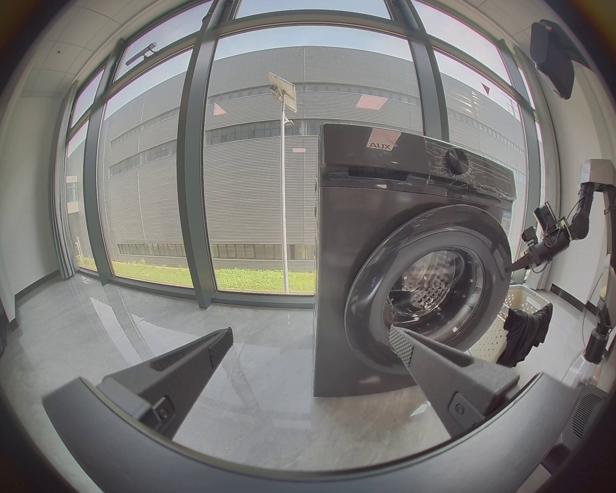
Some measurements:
[request] Is the point at <363, 384> further away from the camera than the point at <162, 288>?
[reply] No.
[request] Report the depth value at the point at <163, 220>. Round it.
[reply] Roughly 98cm.
[request] Next, the distance between the point at <423, 301> and the point at <245, 134>. Round it.
[reply] Roughly 117cm.
[request] camera to the point at <245, 134> distance pls
Round it.
[reply] Roughly 84cm.
